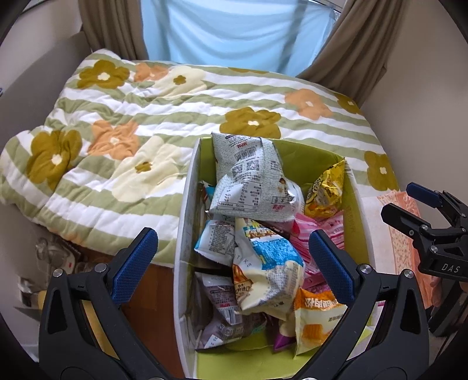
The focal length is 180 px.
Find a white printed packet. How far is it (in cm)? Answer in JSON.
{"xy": [252, 188], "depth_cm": 18.6}
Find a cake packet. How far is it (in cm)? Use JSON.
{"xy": [267, 265], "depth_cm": 16.5}
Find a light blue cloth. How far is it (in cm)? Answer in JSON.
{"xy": [280, 36], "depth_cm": 89.4}
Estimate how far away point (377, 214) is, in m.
0.385
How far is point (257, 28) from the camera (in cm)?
85.3
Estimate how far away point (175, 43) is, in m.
0.900
